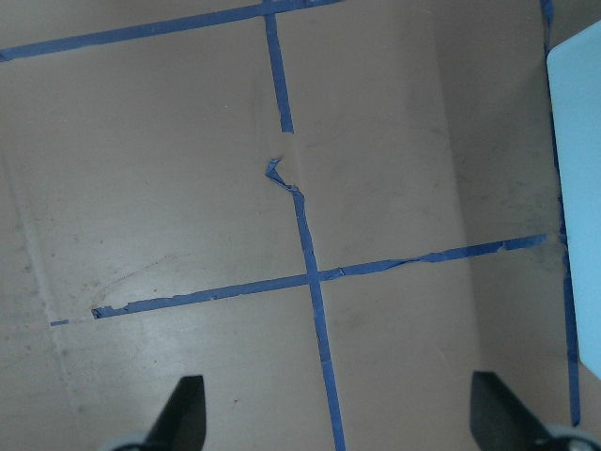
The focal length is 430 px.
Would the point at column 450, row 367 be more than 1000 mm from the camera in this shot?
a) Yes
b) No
b
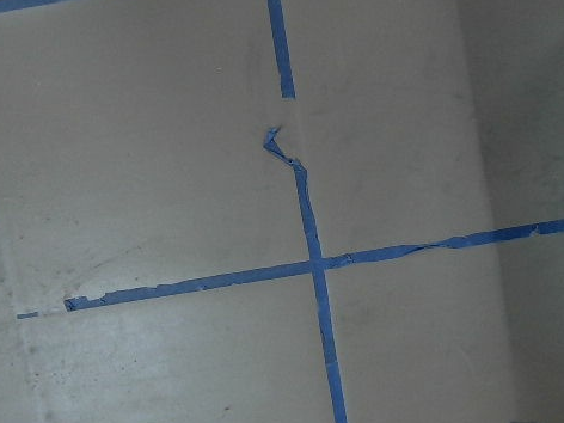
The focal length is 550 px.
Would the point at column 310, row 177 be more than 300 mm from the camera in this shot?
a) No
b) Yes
b
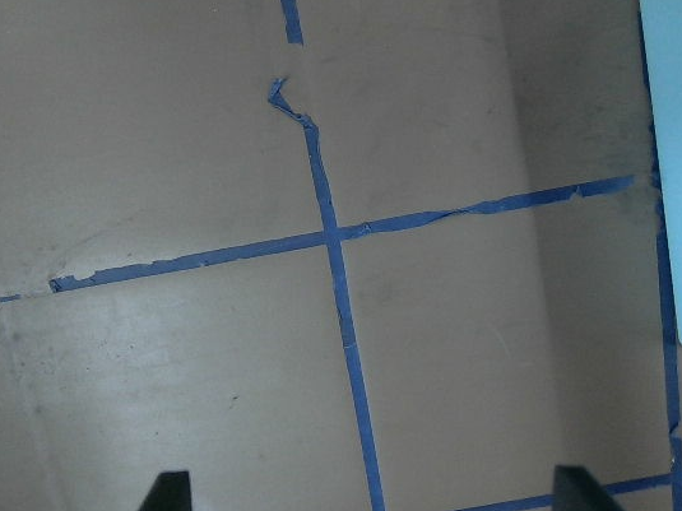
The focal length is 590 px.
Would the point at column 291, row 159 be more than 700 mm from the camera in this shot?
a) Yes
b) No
b
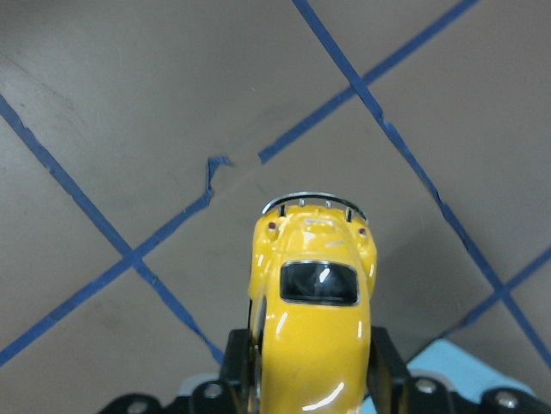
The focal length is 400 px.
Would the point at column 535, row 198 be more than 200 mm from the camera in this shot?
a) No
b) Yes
b
